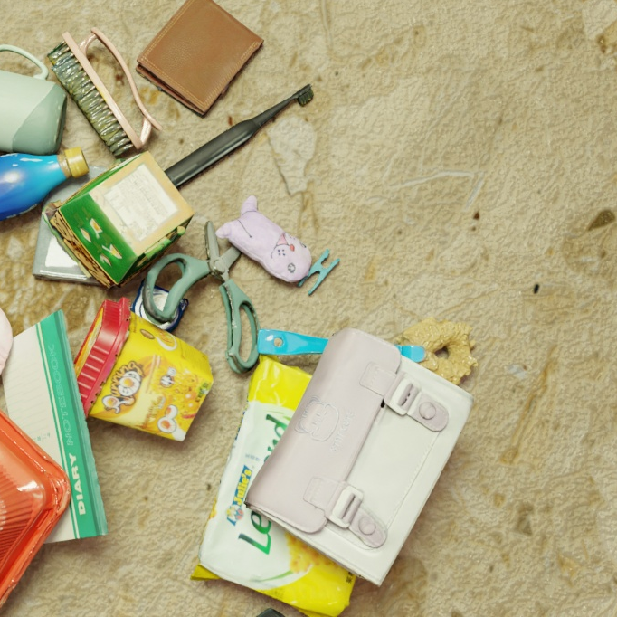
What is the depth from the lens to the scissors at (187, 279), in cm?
86.6
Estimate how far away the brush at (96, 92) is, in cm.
92.0
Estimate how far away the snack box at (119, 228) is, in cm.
84.1
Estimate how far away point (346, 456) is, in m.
0.735
